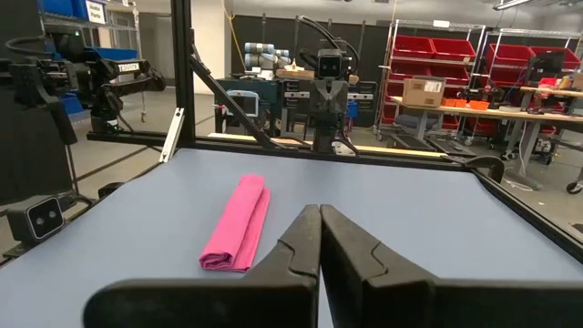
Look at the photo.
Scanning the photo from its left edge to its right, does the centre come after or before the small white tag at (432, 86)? before
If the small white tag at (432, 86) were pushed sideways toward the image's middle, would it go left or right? left
